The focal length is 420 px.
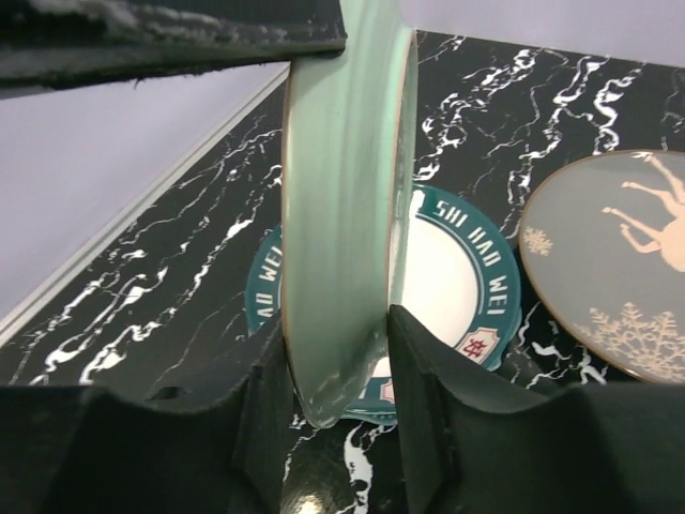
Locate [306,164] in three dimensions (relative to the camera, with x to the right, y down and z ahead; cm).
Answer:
(-1.0, -2.4, 10.2)

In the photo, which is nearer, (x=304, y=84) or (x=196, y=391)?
(x=196, y=391)

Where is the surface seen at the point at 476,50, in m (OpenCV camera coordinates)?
(0.167, -0.271, 0.535)

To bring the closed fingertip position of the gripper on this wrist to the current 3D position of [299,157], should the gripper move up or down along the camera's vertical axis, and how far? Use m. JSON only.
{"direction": "up", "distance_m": 0.044}

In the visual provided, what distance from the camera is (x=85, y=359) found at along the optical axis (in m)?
0.34

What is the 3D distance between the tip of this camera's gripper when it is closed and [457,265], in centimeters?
19.6

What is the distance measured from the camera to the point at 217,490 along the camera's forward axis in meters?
0.06

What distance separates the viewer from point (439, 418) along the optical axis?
0.224ft

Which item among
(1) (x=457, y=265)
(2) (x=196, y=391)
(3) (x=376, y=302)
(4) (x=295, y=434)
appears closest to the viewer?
(2) (x=196, y=391)

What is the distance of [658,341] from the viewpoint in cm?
26.6

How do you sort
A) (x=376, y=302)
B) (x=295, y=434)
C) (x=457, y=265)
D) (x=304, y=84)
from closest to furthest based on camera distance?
1. (x=304, y=84)
2. (x=376, y=302)
3. (x=295, y=434)
4. (x=457, y=265)

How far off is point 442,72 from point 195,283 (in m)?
0.39

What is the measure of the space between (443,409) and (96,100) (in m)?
0.51

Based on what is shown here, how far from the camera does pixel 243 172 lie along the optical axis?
0.45m

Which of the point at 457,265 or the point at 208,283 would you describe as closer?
the point at 457,265

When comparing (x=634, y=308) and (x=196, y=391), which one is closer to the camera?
(x=196, y=391)

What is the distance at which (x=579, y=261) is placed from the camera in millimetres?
309

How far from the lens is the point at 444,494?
6.9 cm

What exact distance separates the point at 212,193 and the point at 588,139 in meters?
0.39

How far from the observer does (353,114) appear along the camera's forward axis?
10.6cm

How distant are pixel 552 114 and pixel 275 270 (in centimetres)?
33.8

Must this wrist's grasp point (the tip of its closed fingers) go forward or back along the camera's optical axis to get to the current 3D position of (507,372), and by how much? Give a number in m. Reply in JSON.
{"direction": "forward", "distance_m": 0.139}

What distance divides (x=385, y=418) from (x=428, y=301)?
0.09m

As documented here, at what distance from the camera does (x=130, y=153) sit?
1.622 feet

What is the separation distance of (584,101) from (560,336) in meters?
0.29

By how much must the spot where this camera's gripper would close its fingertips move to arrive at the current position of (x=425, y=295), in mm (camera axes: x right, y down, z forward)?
(60, 6, 165)

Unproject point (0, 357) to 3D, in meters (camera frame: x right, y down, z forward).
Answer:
(-0.294, 0.081, 0.352)
